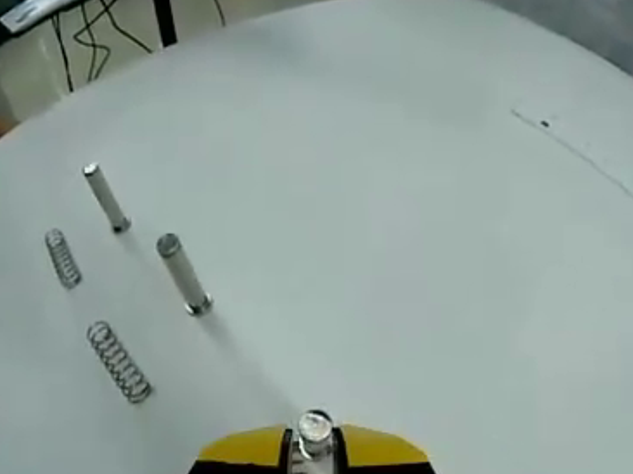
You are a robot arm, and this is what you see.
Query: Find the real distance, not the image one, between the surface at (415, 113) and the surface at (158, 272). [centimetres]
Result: About 28 centimetres apart.
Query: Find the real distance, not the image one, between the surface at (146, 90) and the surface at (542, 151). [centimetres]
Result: About 45 centimetres apart.
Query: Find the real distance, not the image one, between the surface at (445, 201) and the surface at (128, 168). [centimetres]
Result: About 27 centimetres apart.
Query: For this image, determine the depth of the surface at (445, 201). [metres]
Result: 0.26 metres from the camera.
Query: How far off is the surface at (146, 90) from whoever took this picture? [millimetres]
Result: Maybe 395 millimetres.
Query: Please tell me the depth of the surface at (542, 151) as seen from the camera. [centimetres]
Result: 32 centimetres from the camera.
